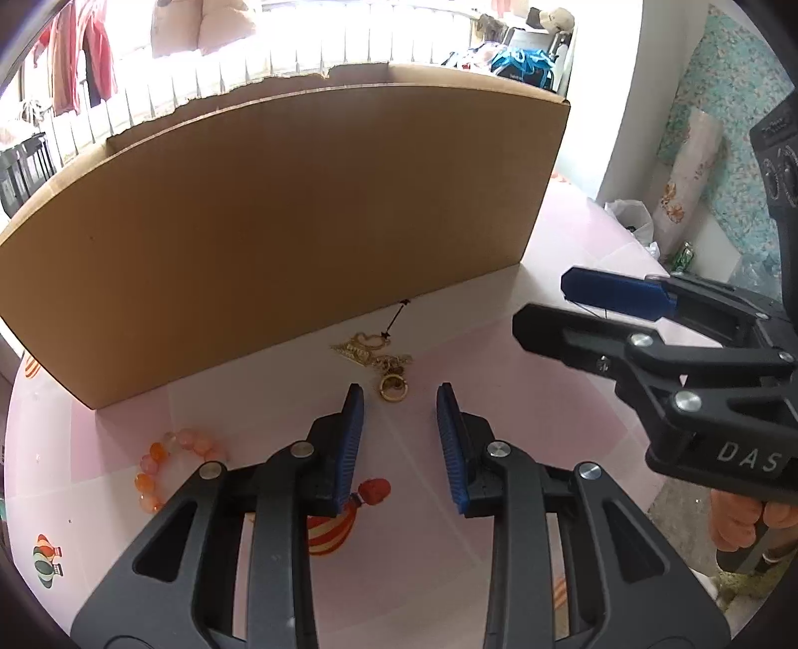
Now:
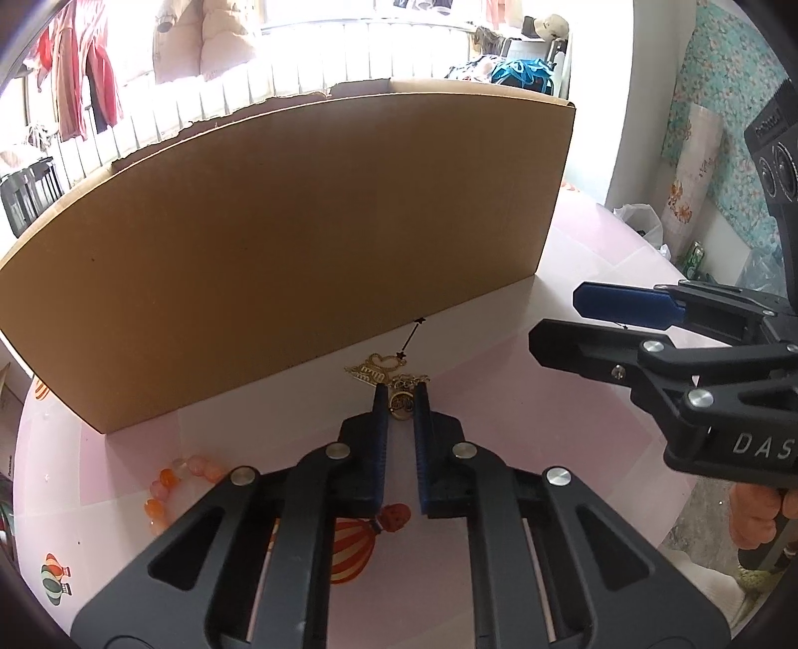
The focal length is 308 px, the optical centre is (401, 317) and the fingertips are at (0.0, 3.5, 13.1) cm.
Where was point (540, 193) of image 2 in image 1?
[530, 187]
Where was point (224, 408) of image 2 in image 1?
[214, 383]
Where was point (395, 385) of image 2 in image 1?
[379, 365]
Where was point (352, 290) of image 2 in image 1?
[345, 270]
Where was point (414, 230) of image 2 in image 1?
[409, 216]
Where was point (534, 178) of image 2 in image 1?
[525, 172]
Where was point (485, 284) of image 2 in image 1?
[471, 270]
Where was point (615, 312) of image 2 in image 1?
[603, 300]
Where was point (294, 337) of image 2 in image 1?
[285, 314]
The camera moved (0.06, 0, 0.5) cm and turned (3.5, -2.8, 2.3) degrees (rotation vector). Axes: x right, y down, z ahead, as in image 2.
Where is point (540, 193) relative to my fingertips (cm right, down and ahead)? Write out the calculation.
Same point in image 1: (530, 187)
Lens distortion: too large to triangulate
Depth ≈ 13.9 cm
Right of the camera ≈ 7.2 cm
Down from the camera ≈ -6.4 cm
Offset = (right, down, depth) - fingertips = (7.2, -6.4, 13.9) - (0.0, 3.5, 13.1) = (7.2, -9.9, 0.8) cm
Between the fingers? no
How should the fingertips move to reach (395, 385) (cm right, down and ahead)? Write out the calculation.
Same point in image 1: (379, 365)
Lens distortion: small
Without the rotation = (379, 365) rotated by (-3.5, 2.8, -2.3) degrees = (396, 385)
Parallax in x = 396 - 395 = 1 px, too small to triangulate
Depth ≈ 13.6 cm
Right of the camera = (x - centre x) · depth / focal length = (395 - 401) · 13.6 / 308 = -0.3 cm
Down from the camera = (y - centre y) · depth / focal length = (385 - 317) · 13.6 / 308 = 3.0 cm
Offset = (right, down, depth) - fingertips = (-0.3, 3.0, 13.6) - (0.0, 3.5, 13.1) = (-0.3, -0.5, 0.5) cm
Between the fingers? maybe
